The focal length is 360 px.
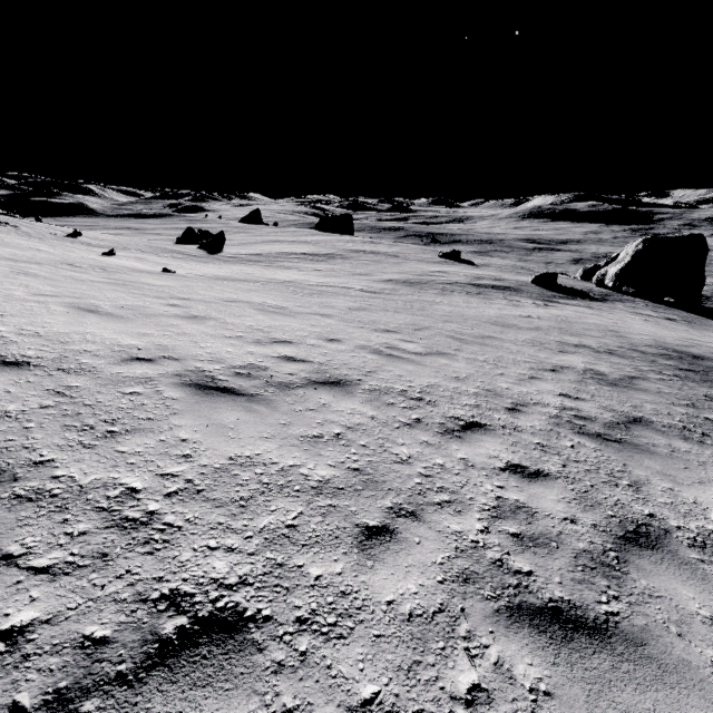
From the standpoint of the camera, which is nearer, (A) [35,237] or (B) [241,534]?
(B) [241,534]

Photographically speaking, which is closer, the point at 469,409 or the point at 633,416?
the point at 469,409

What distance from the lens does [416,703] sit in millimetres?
1836

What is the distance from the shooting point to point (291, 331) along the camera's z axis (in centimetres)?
839

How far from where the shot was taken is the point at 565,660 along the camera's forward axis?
2225 mm

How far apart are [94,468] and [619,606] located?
4250 millimetres

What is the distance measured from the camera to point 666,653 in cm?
242

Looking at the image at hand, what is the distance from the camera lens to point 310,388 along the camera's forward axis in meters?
5.39

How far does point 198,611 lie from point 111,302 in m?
7.81

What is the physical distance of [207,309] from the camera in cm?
900

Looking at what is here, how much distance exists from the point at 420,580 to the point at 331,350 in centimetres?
537

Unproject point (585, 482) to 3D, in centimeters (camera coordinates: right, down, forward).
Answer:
(278, 154, 434)

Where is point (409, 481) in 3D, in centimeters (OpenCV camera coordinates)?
(54, 128, 365)

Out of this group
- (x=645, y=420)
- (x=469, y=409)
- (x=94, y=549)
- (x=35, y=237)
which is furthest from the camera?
(x=35, y=237)

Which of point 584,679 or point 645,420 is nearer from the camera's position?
point 584,679

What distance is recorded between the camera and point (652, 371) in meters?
10.9

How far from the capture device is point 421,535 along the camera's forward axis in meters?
2.97

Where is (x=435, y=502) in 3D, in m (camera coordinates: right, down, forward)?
(0.75, 1.40, 3.42)

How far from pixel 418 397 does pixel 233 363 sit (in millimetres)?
3062

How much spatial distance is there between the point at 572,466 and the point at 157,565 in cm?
474

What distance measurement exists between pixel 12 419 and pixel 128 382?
1174 millimetres

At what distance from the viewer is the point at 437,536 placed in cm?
300

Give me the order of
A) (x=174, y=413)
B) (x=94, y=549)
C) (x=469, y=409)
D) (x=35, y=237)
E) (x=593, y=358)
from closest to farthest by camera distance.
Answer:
(x=94, y=549)
(x=174, y=413)
(x=469, y=409)
(x=593, y=358)
(x=35, y=237)
